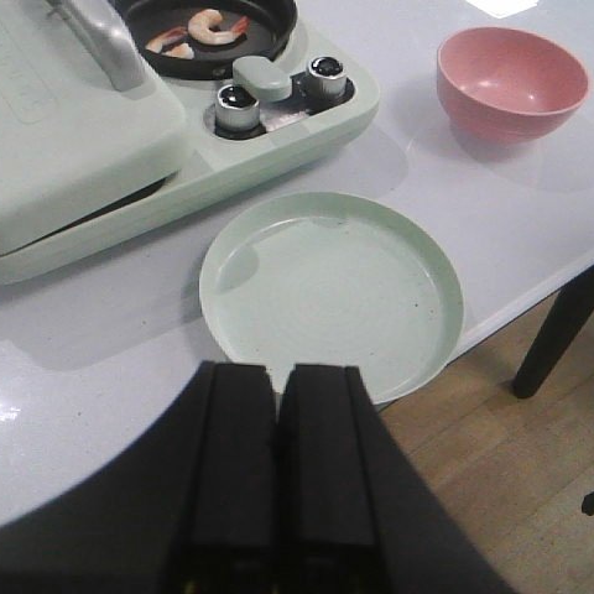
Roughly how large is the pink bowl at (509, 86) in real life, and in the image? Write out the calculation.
Real size ≈ 13.7 cm
Opposite edges: (437, 84), (589, 84)
Apparent size = 589 − 437 = 152 px
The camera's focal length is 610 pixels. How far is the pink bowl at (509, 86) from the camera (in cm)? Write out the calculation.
Depth = focal length × real size / apparent size = 610 × 13.7 / 152 = 55.0 cm
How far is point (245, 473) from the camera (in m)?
0.083
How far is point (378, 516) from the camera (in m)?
0.074
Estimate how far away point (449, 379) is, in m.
1.299
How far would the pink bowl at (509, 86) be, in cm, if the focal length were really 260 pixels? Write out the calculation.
Depth = focal length × real size / apparent size = 260 × 13.7 / 152 = 23.4 cm
